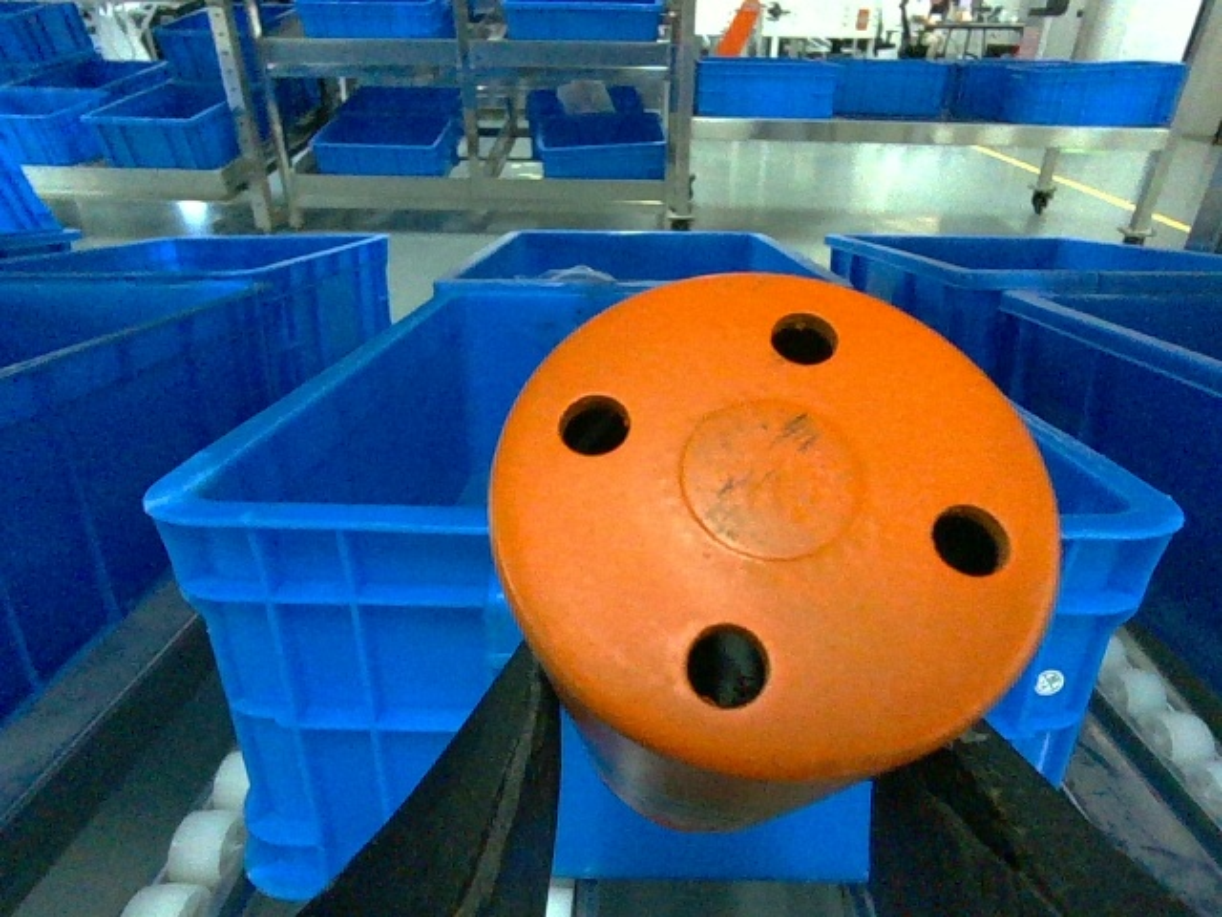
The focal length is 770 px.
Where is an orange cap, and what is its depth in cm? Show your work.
Position in the image: (776, 528)
Endpoints: (533, 648), (1012, 409)
Apparent size = √((1012 - 533)² + (648 - 409)²) = 535 px
Actual size ≈ 4.6 cm
Distance = focal length · actual size / apparent size = 770 · 4.6 / 535 = 6.6 cm
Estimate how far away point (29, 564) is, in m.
0.38
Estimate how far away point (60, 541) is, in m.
0.40
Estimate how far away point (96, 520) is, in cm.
42.7
